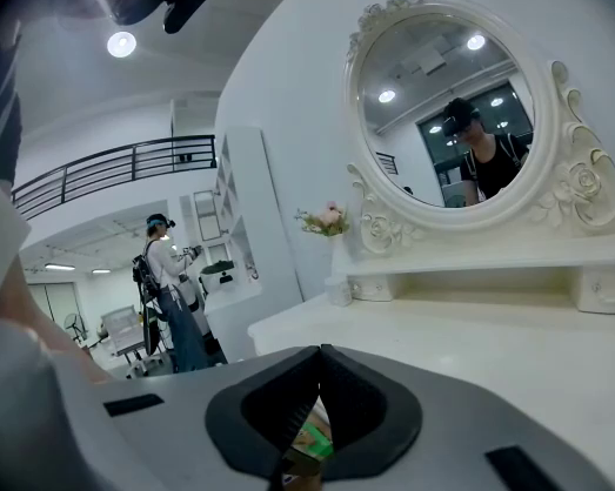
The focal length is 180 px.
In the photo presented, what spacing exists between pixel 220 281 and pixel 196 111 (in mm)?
3843

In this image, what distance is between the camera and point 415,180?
1.317ft

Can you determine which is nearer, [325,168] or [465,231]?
[465,231]

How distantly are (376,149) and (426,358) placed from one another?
532 millimetres

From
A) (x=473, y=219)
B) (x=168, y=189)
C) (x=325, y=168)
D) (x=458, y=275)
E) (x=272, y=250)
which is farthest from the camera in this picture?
(x=168, y=189)

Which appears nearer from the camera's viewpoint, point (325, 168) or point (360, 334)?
point (360, 334)

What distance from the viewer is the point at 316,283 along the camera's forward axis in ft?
3.156

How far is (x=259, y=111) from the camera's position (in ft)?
3.803

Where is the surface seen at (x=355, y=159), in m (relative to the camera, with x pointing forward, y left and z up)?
(0.514, -0.146, 0.270)

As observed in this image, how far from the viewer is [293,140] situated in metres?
0.857

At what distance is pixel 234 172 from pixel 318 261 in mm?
769

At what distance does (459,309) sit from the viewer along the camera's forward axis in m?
0.254

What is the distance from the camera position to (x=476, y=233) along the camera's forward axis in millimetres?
284

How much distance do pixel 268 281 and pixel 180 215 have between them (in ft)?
7.975

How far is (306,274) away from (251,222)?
0.460m

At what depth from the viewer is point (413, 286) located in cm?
42.4

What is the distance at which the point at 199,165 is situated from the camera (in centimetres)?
292.5

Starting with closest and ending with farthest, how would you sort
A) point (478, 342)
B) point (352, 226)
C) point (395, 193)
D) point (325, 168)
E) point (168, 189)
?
point (478, 342) < point (395, 193) < point (352, 226) < point (325, 168) < point (168, 189)

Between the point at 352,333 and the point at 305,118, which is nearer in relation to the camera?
the point at 352,333

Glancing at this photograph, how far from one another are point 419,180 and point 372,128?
0.730ft

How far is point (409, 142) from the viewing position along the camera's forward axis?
39.6 cm

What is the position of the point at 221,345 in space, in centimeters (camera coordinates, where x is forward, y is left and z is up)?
(86.8, 49.3, -55.6)

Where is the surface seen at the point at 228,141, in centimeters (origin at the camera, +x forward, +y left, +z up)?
(106.4, 52.7, 69.5)
